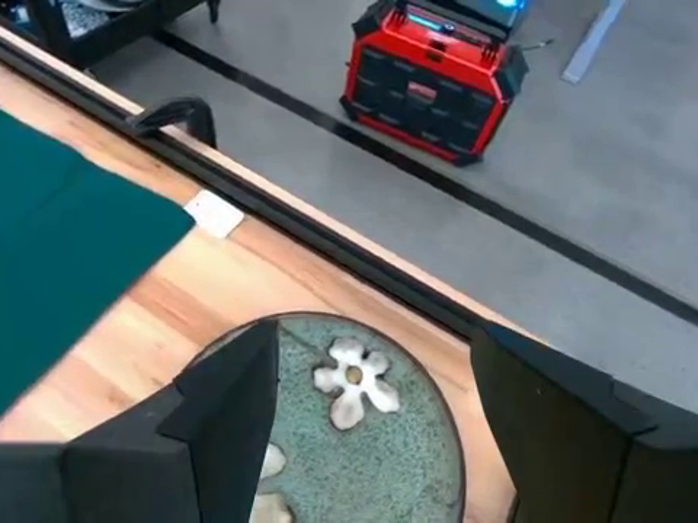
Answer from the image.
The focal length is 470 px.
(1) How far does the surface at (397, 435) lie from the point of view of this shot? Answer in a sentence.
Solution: The surface at (397, 435) is at a depth of 34.3 centimetres.
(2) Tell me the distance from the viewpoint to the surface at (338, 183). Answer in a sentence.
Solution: The camera sees the surface at (338, 183) at a depth of 155.5 centimetres.
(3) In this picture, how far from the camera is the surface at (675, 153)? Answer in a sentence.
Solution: Looking through the camera, the surface at (675, 153) is about 197.3 centimetres away.
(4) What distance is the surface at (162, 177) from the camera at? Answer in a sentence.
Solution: Measured from the camera, the surface at (162, 177) is 44.6 centimetres away.
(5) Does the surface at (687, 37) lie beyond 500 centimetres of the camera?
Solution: no
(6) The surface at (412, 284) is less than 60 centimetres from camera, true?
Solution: yes
